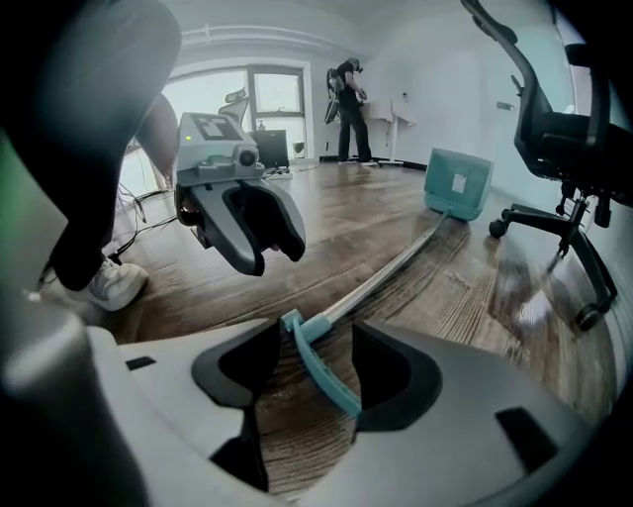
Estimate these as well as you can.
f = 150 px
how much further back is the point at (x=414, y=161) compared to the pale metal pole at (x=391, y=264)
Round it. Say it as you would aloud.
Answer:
one hundred sixty-six centimetres
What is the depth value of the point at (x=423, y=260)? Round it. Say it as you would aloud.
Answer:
twenty-five centimetres
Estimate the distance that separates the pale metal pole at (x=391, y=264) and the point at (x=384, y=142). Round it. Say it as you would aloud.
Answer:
two hundred ninety-one centimetres
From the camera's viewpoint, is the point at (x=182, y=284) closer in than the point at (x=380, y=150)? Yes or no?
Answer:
yes
